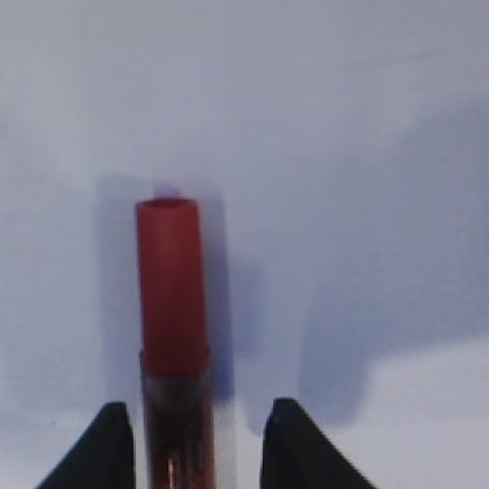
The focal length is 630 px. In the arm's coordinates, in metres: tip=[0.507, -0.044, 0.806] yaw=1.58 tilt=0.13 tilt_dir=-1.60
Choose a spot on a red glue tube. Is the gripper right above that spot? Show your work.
Red glue tube: at (173, 388)
Going straight down, the gripper lands at: (193, 419)
Offset right in the image: about -0.004 m
Offset up in the image: about 0.006 m
Image right, in the arm's axes = (cos(yaw), sin(yaw)) = (cos(1.58), sin(1.58)) = (-0.009, 1.000)
Image up, in the arm's axes = (-sin(yaw), cos(yaw)) = (-1.000, -0.009)
Move = offset right * image right + offset up * image up = -0.004 * (-0.009, 1.000) + 0.006 * (-1.000, -0.009) = (-0.006, -0.004) m
New position = tip + move = (0.507, -0.044) + (-0.006, -0.004) = (0.501, -0.048) m
Distance to move = sqrt((-0.006)^2 + (-0.004)^2) = 0.007 m
Lined up (within 0.02 m)? 0.007 < 0.02, so yes
